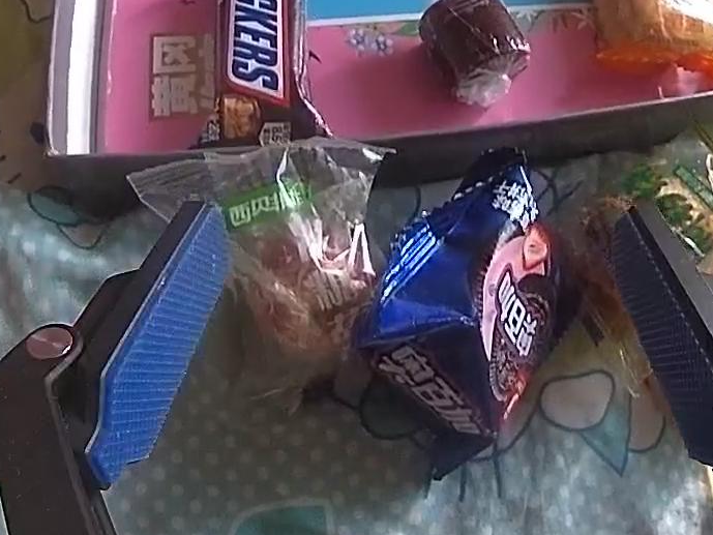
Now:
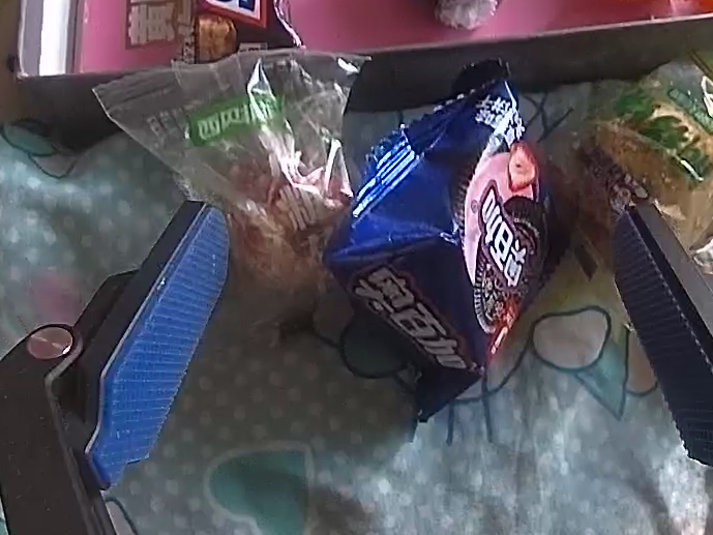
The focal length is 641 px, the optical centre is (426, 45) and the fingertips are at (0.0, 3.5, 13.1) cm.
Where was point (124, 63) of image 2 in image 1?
[150, 138]
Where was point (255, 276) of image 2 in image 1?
[281, 348]
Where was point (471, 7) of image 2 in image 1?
[487, 86]
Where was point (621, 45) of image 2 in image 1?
[630, 120]
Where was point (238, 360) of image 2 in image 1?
[262, 423]
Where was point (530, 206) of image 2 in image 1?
[542, 282]
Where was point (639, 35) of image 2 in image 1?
[647, 112]
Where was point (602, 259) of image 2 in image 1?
[609, 327]
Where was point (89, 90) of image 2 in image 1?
[122, 175]
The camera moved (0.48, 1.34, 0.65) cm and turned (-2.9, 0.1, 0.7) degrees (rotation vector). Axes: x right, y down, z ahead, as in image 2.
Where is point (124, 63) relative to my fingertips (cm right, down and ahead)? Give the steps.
In image 1: (150, 138)
Lens distortion: too large to triangulate
Depth by eye ~ 17.0 cm
Right of the camera ~ -8.7 cm
Down from the camera ~ 0.5 cm
From the fingertips = (right, down, depth) - fingertips = (-8.7, 0.5, 17.0) - (0.0, 3.5, 13.1) = (-8.7, -3.0, 3.9) cm
Is that point where the fingertips would close? no
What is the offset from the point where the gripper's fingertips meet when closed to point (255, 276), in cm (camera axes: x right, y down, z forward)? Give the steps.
In image 1: (281, 348)
Lens distortion: too large to triangulate
Depth by eye ~ 13.2 cm
Right of the camera ~ -3.8 cm
Down from the camera ~ 5.1 cm
From the fingertips = (right, down, depth) - fingertips = (-3.8, 5.1, 13.2) - (0.0, 3.5, 13.1) = (-3.8, 1.6, 0.1) cm
Is that point where the fingertips would close? maybe
